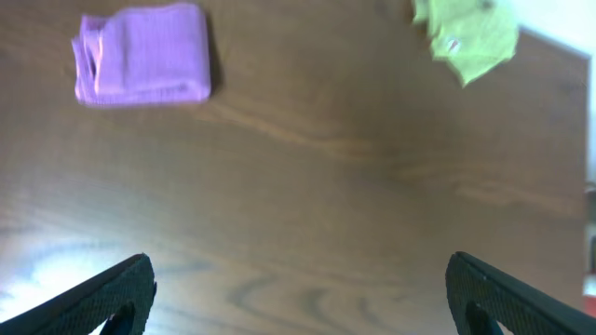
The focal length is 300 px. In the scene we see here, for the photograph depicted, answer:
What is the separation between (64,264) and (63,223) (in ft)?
0.152

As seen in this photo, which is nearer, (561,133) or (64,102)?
(64,102)

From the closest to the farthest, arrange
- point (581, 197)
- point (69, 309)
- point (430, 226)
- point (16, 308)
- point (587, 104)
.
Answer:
point (69, 309), point (16, 308), point (430, 226), point (581, 197), point (587, 104)

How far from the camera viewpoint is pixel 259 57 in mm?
433

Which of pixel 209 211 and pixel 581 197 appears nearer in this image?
pixel 209 211

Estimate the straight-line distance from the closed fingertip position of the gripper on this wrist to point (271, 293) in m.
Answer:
0.321

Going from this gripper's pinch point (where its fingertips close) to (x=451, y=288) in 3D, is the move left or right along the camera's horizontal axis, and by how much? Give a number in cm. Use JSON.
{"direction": "right", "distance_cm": 4.9}

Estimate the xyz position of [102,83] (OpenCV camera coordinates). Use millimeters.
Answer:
(-213, -92, 332)

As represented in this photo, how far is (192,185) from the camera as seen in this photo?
1.263 feet

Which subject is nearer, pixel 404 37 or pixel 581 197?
pixel 404 37

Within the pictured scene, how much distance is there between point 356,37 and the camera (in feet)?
1.563

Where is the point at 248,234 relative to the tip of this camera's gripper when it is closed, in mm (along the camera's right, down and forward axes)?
(-61, 53, 297)

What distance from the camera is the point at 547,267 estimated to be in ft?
1.620

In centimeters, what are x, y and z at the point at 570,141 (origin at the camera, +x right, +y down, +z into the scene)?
(50.5, -4.4, 54.9)

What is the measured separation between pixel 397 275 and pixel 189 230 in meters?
0.293

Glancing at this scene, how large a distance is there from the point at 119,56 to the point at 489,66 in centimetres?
57.2

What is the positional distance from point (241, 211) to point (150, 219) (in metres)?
0.111

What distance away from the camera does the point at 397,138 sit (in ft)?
1.526

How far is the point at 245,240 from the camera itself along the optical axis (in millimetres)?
390

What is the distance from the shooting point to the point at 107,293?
0.073 m

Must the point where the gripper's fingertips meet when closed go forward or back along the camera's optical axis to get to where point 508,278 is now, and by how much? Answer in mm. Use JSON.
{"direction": "back", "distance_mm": 21}

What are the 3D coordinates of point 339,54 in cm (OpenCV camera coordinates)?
(6.8, -17.2, 46.5)

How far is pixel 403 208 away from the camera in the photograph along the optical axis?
1.474 ft

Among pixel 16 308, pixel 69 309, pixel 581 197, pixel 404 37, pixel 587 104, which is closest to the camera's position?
pixel 69 309

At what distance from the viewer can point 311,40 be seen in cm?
45.7

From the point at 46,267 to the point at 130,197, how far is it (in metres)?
0.114

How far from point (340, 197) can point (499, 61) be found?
38.7cm
